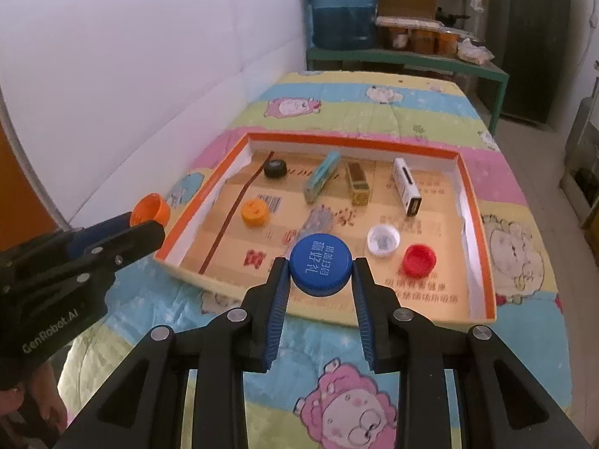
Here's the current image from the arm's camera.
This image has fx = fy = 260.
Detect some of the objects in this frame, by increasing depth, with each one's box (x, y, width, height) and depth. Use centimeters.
1. red bottle cap: [402, 244, 34, 34], 22.2 cm
2. white bottle cap: [367, 224, 33, 33], 23.8 cm
3. clear plastic object: [284, 205, 51, 54], 24.4 cm
4. white small box: [392, 158, 29, 58], 26.3 cm
5. orange bottle cap: [241, 199, 29, 28], 26.4 cm
6. gold small box: [346, 161, 24, 45], 27.2 cm
7. black bottle cap: [264, 158, 23, 20], 32.1 cm

